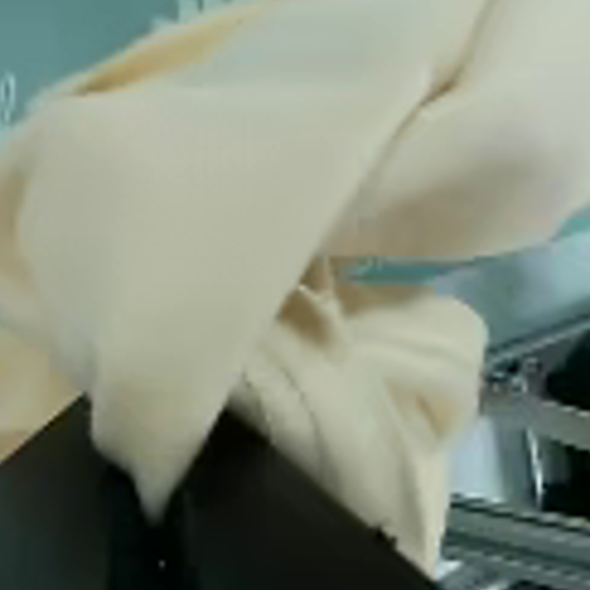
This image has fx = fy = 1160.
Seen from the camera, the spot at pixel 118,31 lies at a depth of 581 millimetres.
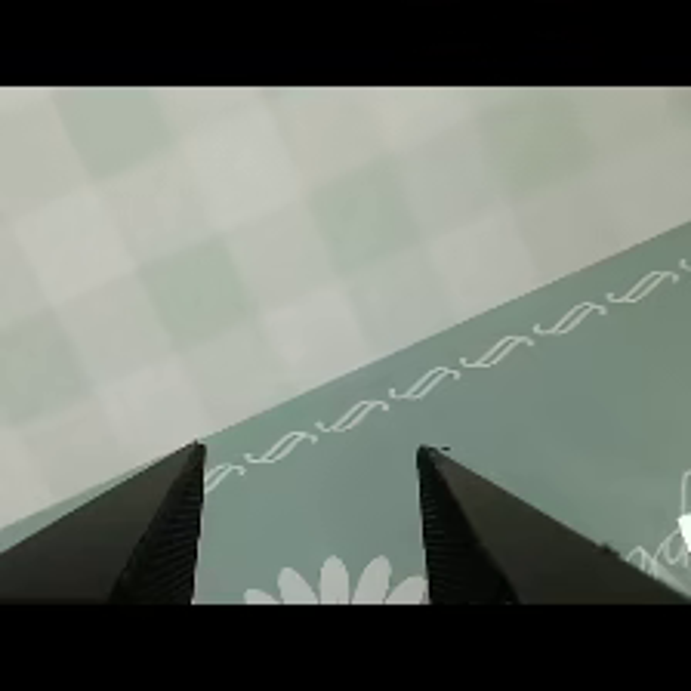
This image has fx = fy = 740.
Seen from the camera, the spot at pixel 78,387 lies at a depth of 313 millimetres.
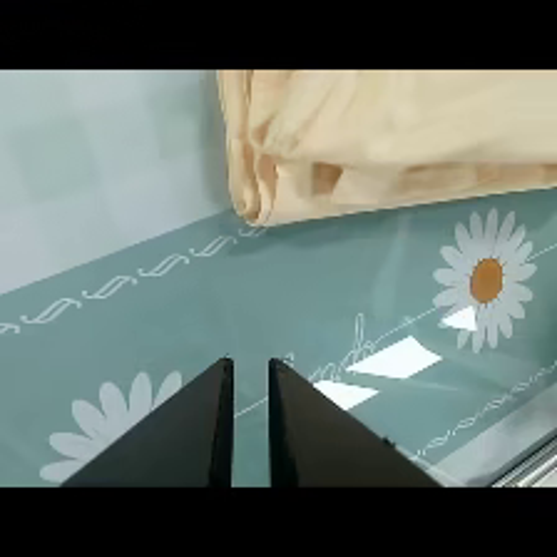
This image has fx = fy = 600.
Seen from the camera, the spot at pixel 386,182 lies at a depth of 401 millimetres.
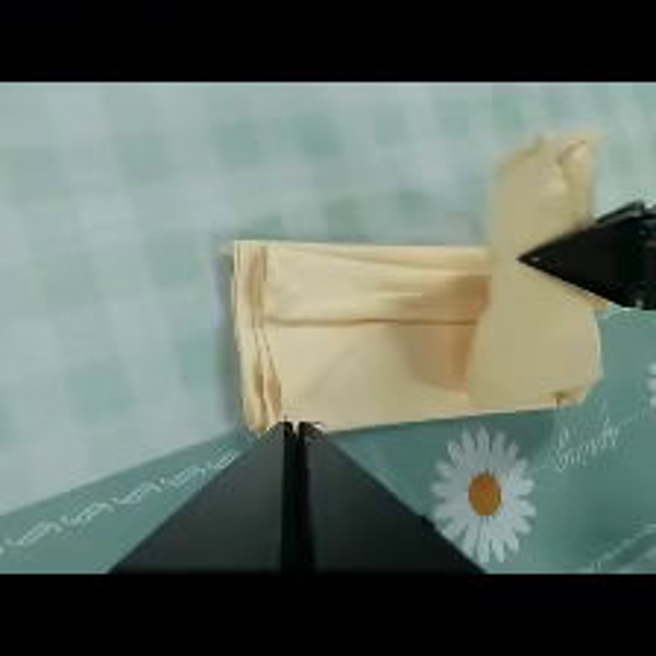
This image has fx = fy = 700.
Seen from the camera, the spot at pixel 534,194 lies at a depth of 475 millimetres.
